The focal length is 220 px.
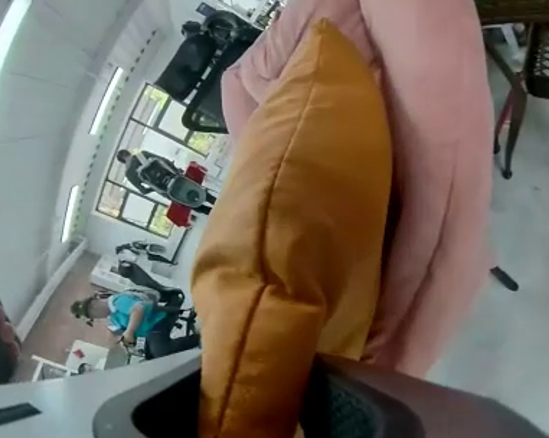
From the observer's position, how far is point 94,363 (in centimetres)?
217.5

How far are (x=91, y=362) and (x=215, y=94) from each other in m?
3.783

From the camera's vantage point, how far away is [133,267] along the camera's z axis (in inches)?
81.47

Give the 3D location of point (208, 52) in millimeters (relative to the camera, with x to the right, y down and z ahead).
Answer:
(-285, -753, 842)

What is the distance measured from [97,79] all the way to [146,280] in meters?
3.211

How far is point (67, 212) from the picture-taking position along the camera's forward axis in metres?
3.131

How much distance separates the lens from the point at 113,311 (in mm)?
1648

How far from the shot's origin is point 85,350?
225.9 cm

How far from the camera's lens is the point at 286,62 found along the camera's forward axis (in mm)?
337

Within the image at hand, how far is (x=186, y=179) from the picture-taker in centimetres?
250.3

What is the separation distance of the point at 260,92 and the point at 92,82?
3.845 meters

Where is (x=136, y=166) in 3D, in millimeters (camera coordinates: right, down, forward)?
(-1672, -677, 2372)

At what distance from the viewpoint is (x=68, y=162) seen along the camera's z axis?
9.232 feet

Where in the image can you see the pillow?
[293,257]
